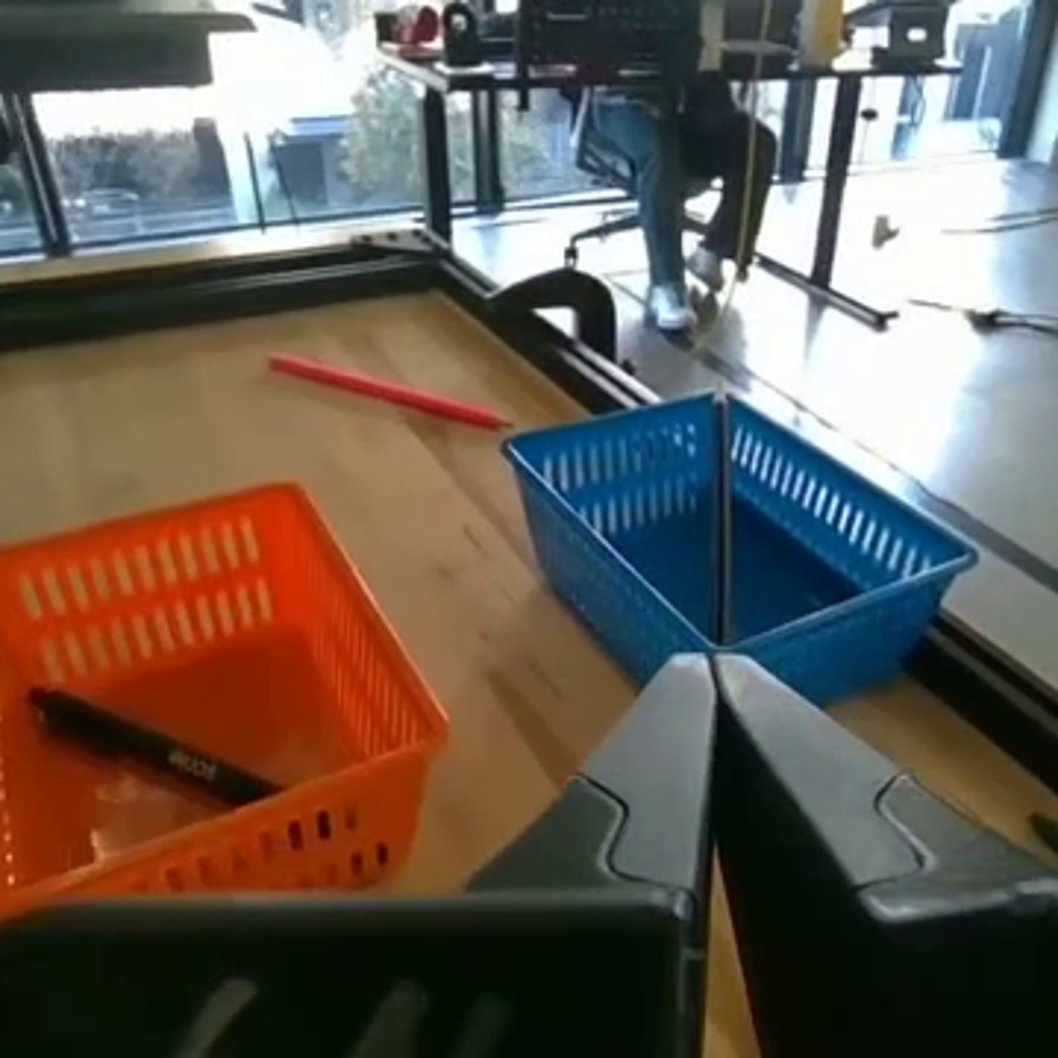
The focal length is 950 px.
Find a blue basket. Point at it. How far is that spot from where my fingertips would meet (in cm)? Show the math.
Where the fingertips would meet: pixel (724, 693), depth ~ 10.9 cm
Blue basket: pixel (841, 559), depth ~ 38.2 cm
Ahead = object depth - fingertip depth = 38.2 - 10.9 = 27.3 cm
Right of the fingertips ~ 7.3 cm
Down from the fingertips ~ -0.7 cm
Distance = sqrt(ahead**2 + right**2 + down**2) = sqrt(27.3**2 + 7.3**2 + (-0.7)**2) = 28.3 cm
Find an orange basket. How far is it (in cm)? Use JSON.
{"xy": [189, 612], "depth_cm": 34.0}
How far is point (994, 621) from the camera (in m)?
1.772
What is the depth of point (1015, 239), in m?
3.931
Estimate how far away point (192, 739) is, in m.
0.310
